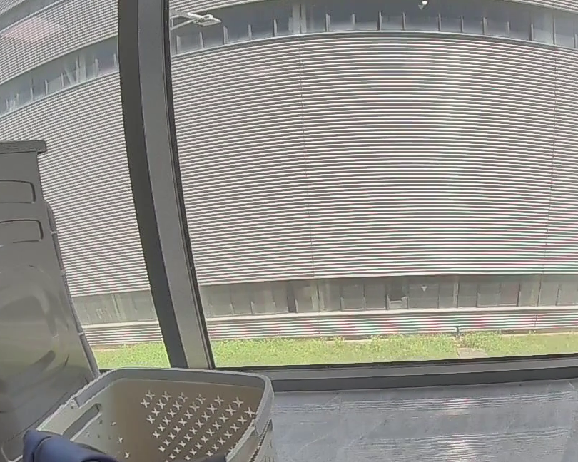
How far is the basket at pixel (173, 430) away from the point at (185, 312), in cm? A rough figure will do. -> 49 cm
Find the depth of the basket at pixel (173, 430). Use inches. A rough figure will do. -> 27 in
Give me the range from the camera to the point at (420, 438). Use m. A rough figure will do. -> 0.81 m
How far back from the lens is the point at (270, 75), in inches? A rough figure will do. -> 43 in
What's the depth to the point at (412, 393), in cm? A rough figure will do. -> 103 cm
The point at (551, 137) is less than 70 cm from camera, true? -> No
